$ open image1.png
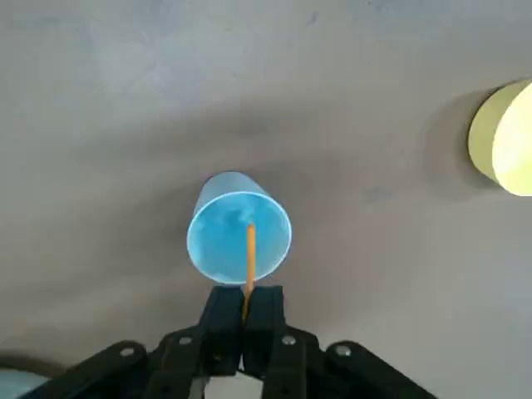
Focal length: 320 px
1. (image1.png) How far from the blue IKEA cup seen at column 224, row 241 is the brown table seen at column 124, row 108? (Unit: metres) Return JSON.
{"result_m": 0.14}
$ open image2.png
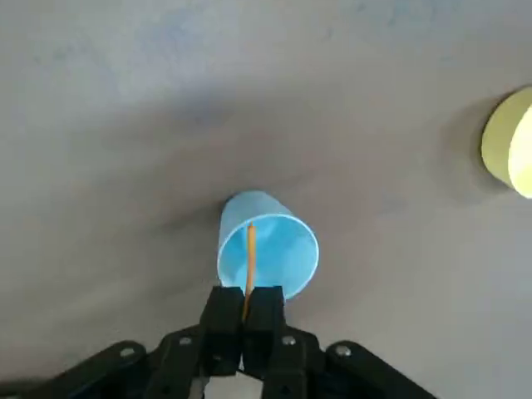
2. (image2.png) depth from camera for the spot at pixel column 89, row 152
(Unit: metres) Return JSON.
{"result_m": 0.26}
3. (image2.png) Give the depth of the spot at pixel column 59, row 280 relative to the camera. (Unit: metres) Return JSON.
{"result_m": 0.29}
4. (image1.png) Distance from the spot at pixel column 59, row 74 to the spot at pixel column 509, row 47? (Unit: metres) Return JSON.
{"result_m": 0.41}
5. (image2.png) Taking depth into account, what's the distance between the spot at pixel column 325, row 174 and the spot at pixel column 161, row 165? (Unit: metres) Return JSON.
{"result_m": 0.15}
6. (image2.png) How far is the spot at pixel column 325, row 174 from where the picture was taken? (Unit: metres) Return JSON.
{"result_m": 0.31}
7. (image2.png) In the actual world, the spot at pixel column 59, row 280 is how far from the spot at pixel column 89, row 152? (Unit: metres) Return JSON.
{"result_m": 0.13}
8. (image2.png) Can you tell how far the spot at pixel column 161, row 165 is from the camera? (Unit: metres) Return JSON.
{"result_m": 0.28}
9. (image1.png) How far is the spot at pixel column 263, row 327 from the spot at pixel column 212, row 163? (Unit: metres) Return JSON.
{"result_m": 0.20}
